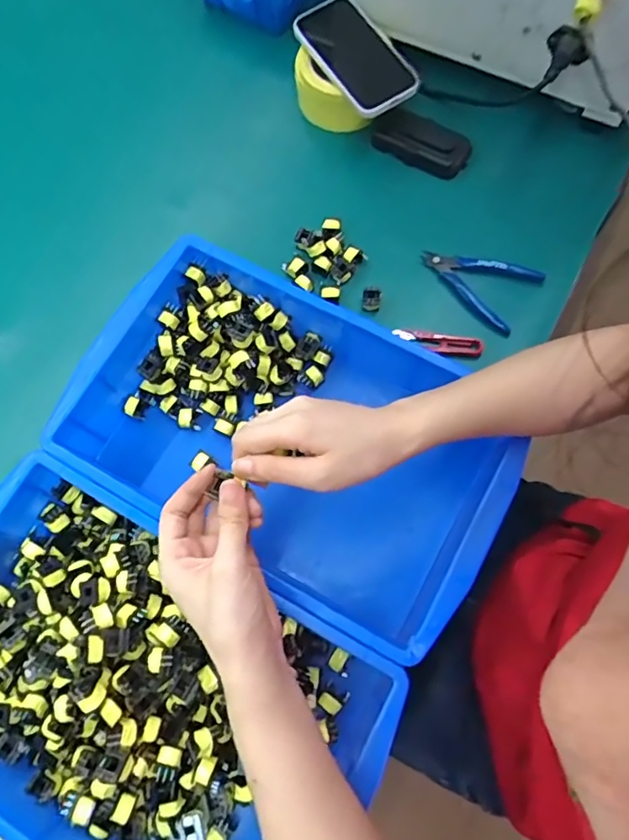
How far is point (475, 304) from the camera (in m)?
0.583
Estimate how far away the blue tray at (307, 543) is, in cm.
50.7
